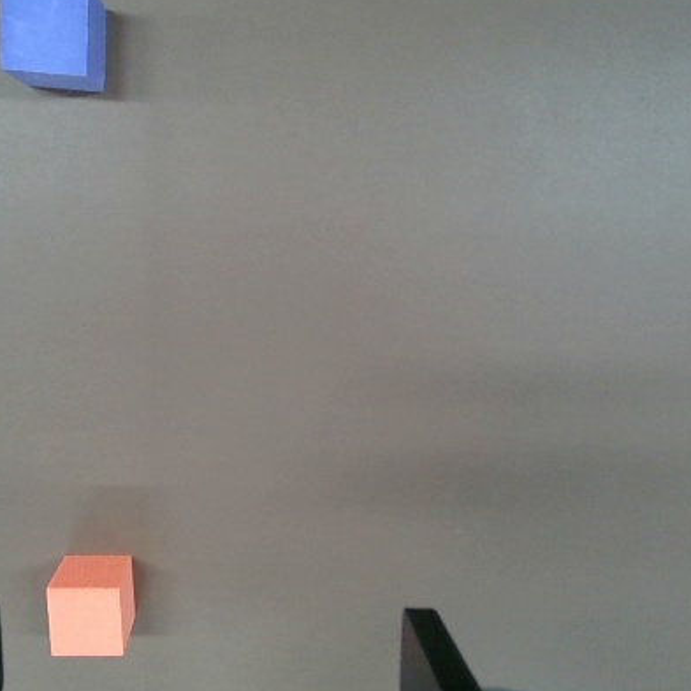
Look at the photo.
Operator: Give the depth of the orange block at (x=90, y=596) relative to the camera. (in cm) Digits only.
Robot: 55.6
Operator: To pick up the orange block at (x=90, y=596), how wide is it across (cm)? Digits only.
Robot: 7.2
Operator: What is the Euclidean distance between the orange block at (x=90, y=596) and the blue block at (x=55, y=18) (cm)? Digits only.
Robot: 43.5
